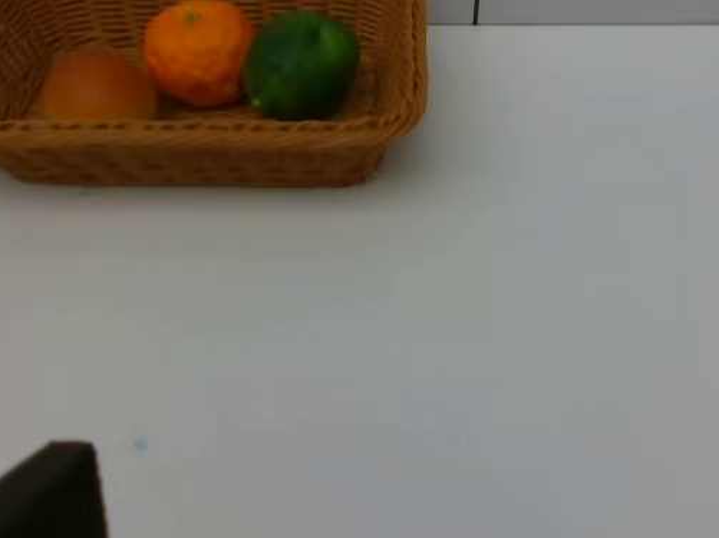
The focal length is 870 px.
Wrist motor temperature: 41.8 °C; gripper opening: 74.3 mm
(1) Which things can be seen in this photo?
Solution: A wicker basket, an orange citrus fruit, a dark green rounded item, a brownish-orange rounded item, a pale surface and a dark object at the lower left corner are in view.
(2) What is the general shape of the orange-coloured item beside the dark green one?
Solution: Round, slightly flattened
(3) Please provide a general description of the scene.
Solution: The photo looks down on a mostly empty, pale surface. A woven container holding several rounded items is at the upper left and is partly cut off by the edge of the frame. A dark, blurred object is visible in the lower left corner.
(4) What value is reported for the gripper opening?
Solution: The reported gripper opening is 74.3 mm.
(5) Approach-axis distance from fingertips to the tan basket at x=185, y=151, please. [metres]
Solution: Approximately 0.397 metres.
